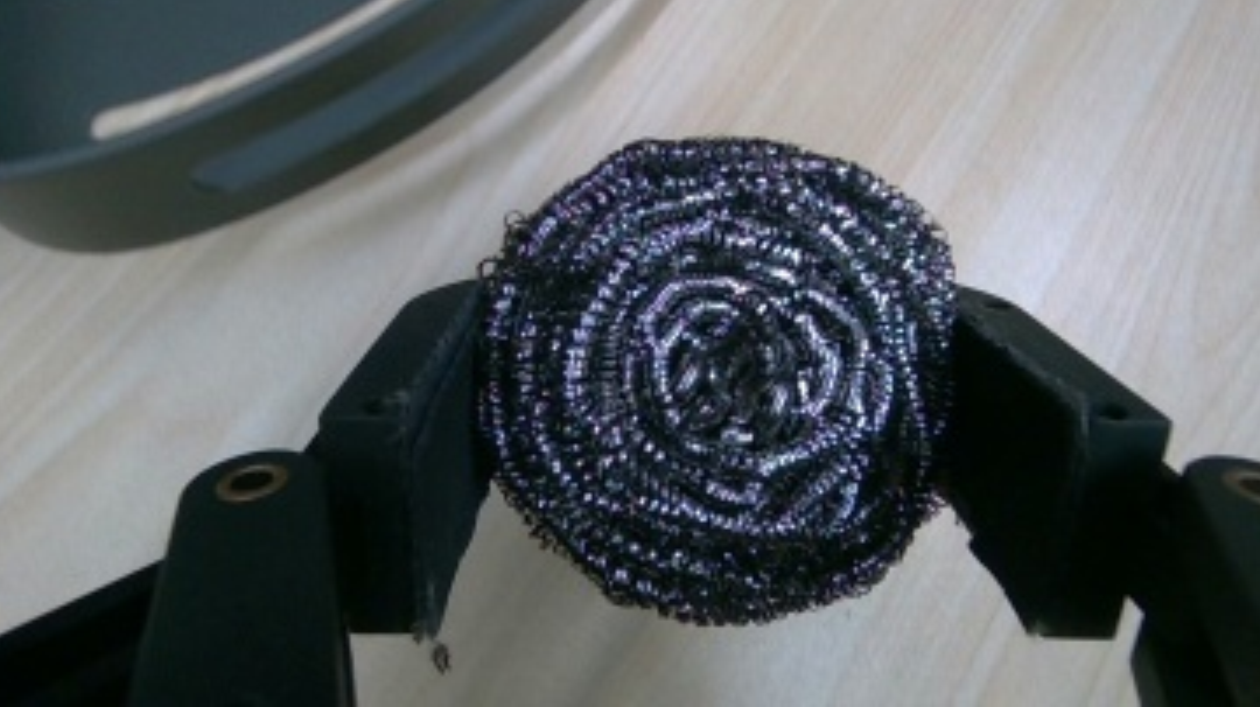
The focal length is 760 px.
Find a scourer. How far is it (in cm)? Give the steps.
Pixel: (722, 288)
Opposite edges: (708, 621), (724, 142)
Size in pixels = √((724 − 708)² + (621 − 142)²) = 479 px
True size ≈ 5.4 cm
Depth = focal length × true size ÷ size in pixels = 760 × 5.4 ÷ 479 = 8.6 cm
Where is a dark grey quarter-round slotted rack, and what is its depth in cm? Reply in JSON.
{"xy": [36, 50], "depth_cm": 17.0}
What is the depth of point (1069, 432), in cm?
7.0
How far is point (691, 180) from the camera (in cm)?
8.7
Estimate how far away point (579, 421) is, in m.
0.085
